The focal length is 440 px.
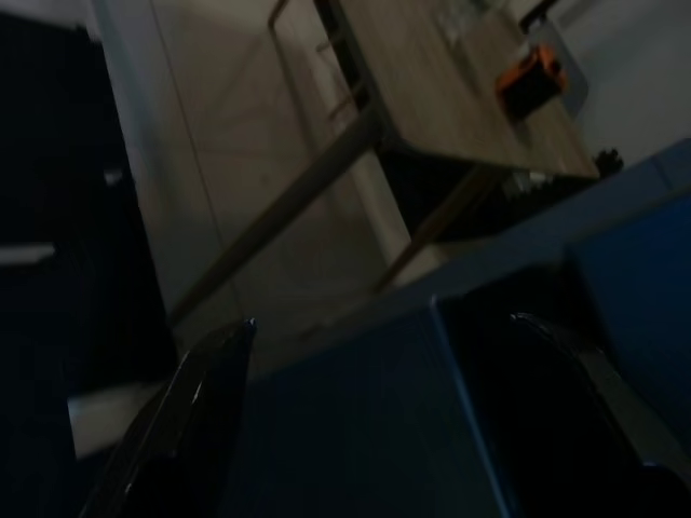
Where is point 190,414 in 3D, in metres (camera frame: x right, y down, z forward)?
(-0.026, 0.027, 0.072)

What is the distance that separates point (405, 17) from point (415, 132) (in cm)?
27.4

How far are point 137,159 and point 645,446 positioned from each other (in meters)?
1.190

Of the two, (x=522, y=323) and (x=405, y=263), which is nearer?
(x=522, y=323)

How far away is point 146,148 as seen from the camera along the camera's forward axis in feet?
3.652

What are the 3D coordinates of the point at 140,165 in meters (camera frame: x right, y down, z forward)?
(-0.511, -0.220, 1.076)

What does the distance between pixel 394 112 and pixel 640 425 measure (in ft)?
1.376

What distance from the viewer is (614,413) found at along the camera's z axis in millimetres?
69

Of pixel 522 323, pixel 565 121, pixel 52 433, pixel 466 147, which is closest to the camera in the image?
pixel 522 323

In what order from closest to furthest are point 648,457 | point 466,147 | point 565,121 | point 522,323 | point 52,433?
1. point 648,457
2. point 522,323
3. point 466,147
4. point 52,433
5. point 565,121

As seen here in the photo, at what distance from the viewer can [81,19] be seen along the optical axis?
3.906 feet

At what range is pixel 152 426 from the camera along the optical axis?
0.071 metres

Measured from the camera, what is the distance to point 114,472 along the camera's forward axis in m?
0.066

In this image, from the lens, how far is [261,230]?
0.642 metres

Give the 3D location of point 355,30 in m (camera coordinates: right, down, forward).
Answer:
(0.010, -0.250, 0.486)

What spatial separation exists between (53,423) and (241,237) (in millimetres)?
447

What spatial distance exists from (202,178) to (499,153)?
845mm

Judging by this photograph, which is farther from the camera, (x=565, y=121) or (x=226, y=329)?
(x=565, y=121)

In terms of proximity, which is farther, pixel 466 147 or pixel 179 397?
pixel 466 147

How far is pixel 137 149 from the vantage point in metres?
1.093

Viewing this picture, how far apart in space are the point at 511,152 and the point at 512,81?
0.151 meters

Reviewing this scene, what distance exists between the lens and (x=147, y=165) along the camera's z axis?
3.570ft

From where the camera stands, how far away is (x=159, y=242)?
3.288 feet
